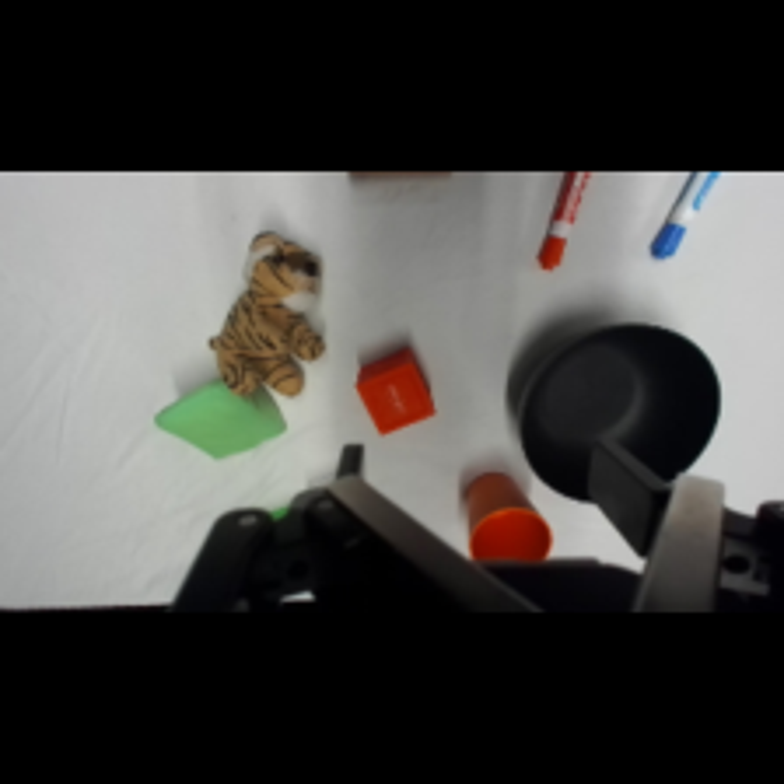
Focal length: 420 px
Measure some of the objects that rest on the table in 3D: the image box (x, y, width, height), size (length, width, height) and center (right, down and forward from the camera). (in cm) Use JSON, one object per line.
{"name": "tiger plush toy", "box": [210, 234, 116, 162], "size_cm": [13.2, 8.6, 7.8], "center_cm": [-9.9, -6.2, 37.7]}
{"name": "black bowl", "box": [518, 326, 203, 174], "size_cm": [17.0, 14.9, 5.9], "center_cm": [21.2, 2.2, 41.3]}
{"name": "orange cup", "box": [466, 472, 87, 92], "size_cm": [8.5, 7.8, 8.2], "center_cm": [11.8, 13.5, 44.1]}

